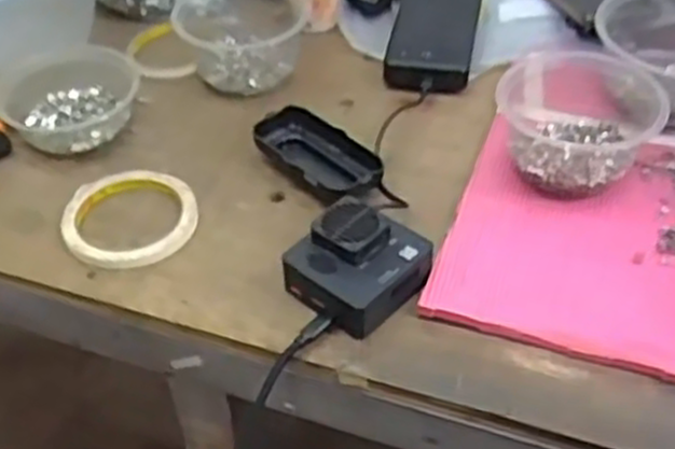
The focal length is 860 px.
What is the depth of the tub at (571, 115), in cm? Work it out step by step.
Endpoints: (497, 112), (669, 112)
True size ≈ 12.9 cm
Apparent size = 669 - 497 = 172 px
Depth = focal length * true size / apparent size = 860 * 12.9 / 172 = 64.5 cm
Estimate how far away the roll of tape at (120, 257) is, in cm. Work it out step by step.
Endpoints: (60, 221), (198, 221)
True size ≈ 10.2 cm
Apparent size = 198 - 60 = 138 px
Depth = focal length * true size / apparent size = 860 * 10.2 / 138 = 63.6 cm
